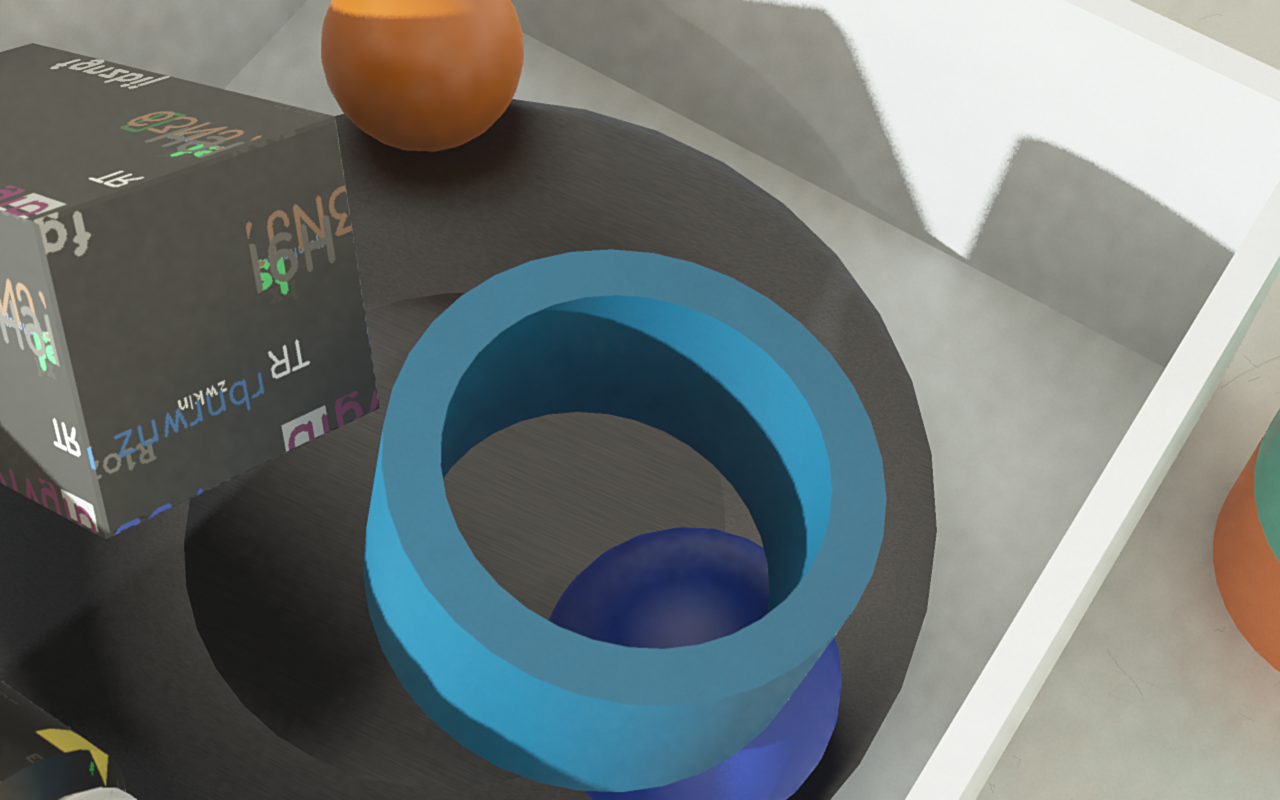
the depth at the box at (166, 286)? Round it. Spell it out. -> thirty-six centimetres
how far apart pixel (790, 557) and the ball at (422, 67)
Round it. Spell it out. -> seventeen centimetres
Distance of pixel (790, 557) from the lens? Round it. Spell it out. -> thirty-nine centimetres
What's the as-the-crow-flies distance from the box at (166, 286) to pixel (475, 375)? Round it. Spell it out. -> six centimetres
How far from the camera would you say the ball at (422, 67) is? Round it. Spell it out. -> forty-eight centimetres
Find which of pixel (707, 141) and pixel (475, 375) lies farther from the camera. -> pixel (707, 141)
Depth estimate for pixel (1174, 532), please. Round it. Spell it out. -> fifty centimetres
